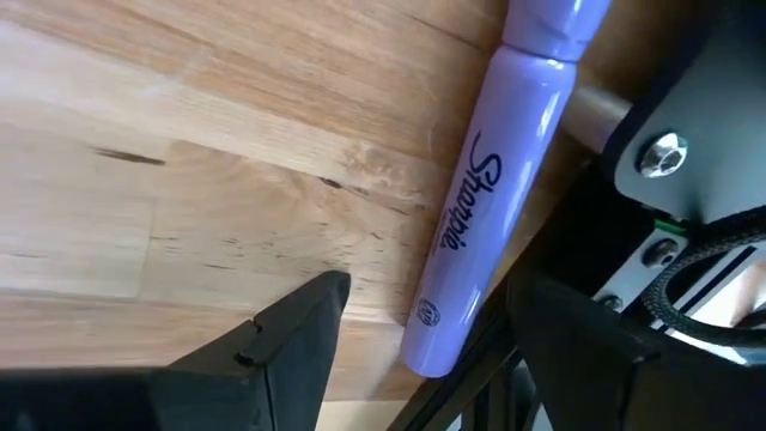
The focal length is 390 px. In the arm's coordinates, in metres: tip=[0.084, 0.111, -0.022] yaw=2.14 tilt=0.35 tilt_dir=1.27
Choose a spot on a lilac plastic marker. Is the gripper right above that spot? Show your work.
Lilac plastic marker: at (491, 204)
Going straight down, the gripper lands at: (423, 283)
Error right in the image ≈ 0.011 m
Error up in the image ≈ 0.031 m
Image right, in the arm's axes = (cos(yaw), sin(yaw)) = (cos(2.14), sin(2.14)) = (-0.539, 0.842)
Image up, in the arm's axes = (-sin(yaw), cos(yaw)) = (-0.842, -0.539)
Move = error right × image right + error up × image up = 0.011 × (-0.539, 0.842) + 0.031 × (-0.842, -0.539) = (-0.032, -0.007) m
Goal = tip + move = (0.084, 0.111) + (-0.032, -0.007) = (0.052, 0.104) m
Length of the move = √((-0.032)² + (-0.007)²) = 0.033 m
Lined up (within 0.02 m)? 0.033 ≥ 0.02, so no
